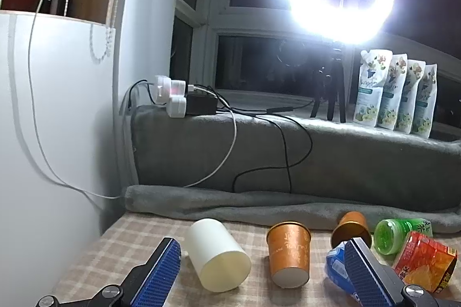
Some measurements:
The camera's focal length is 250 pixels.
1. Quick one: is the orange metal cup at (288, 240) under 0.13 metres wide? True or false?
True
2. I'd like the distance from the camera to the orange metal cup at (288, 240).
It's about 0.349 metres away.
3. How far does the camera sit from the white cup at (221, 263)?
Somewhere near 0.296 metres.
